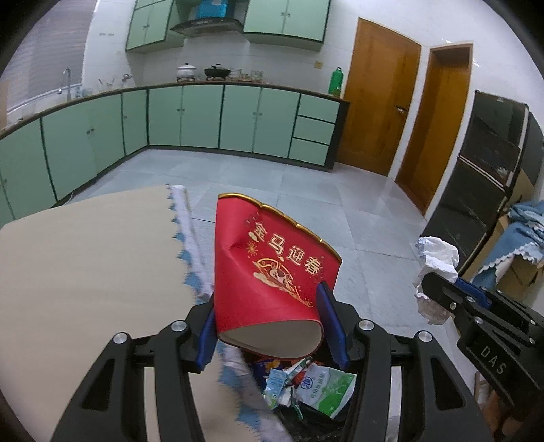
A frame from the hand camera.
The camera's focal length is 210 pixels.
> Give me the range from the camera to the spot at pixel (291,155). Tell me briefly.
The depth of the spot at pixel (291,155) is 1.95 metres.
> Could you estimate how far the spot at pixel (418,314) is from the camera? Use a full sentence.
In camera coordinates, the spot at pixel (418,314) has a depth of 0.77 metres.
> What's the depth of the spot at pixel (205,97) in this frame? Use a full sentence.
Relative to the camera, the spot at pixel (205,97) sits at a depth of 1.66 metres.
> Please identify which of the spot at pixel (298,204) and the spot at pixel (246,148) is nearest the camera. Use a full sentence.
Between the spot at pixel (246,148) and the spot at pixel (298,204), the nearer to the camera turns out to be the spot at pixel (298,204).
> How far is the spot at pixel (298,204) from the spot at pixel (205,97)? Reply in plain English.
Straight-line distance, the spot at pixel (298,204) to the spot at pixel (205,97): 1.42 metres.
> is the spot at pixel (347,234) further away than 0.74 metres from cam
Answer yes or no.
yes
> distance camera the spot at pixel (435,135)
Use a full sentence.
The camera is separated from the spot at pixel (435,135) by 1.67 metres.
